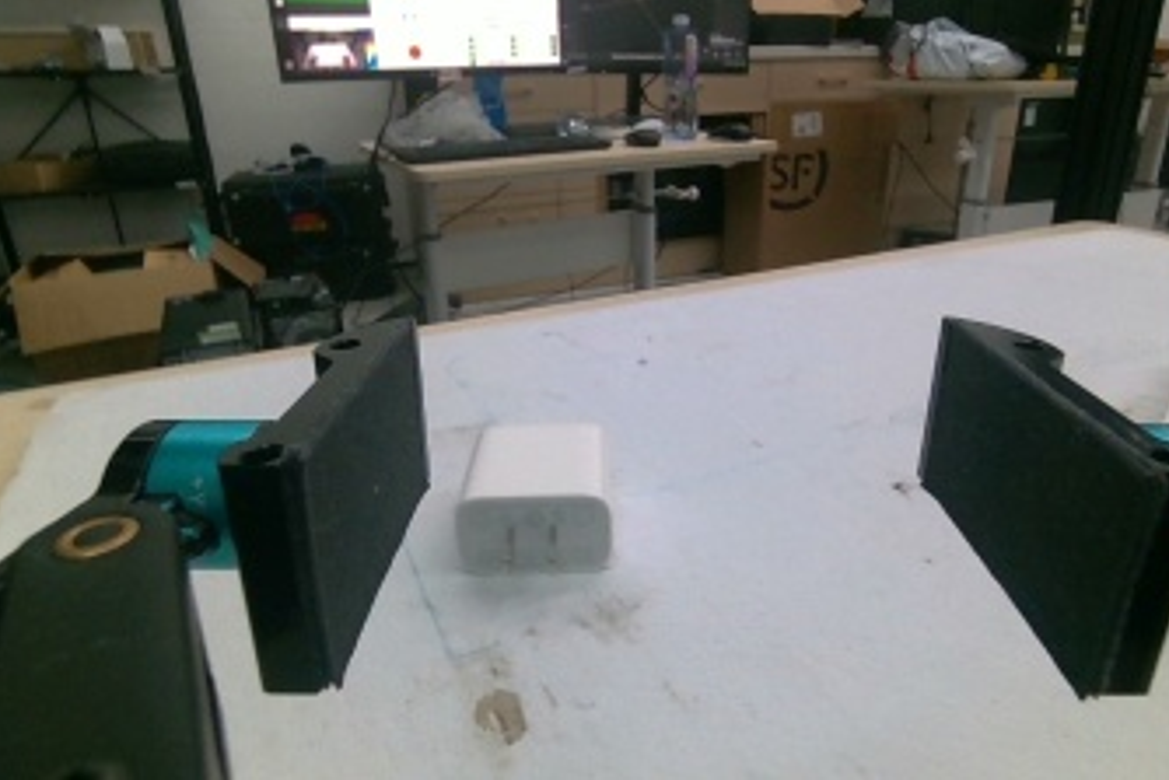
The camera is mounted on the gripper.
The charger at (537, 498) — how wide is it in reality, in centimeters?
4.2
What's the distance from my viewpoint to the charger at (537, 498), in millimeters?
225
